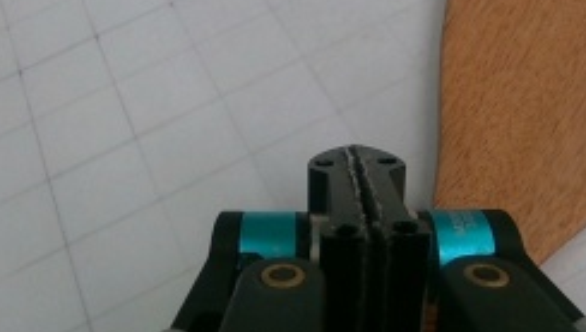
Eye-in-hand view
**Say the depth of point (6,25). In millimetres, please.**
Maybe 159 mm.

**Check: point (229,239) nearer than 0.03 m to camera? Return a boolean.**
False

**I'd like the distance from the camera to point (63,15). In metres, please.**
The depth is 0.157 m.

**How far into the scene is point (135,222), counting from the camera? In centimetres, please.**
Looks like 12.3 cm.

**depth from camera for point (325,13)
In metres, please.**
It's 0.144 m away.

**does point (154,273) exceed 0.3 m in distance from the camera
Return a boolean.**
False

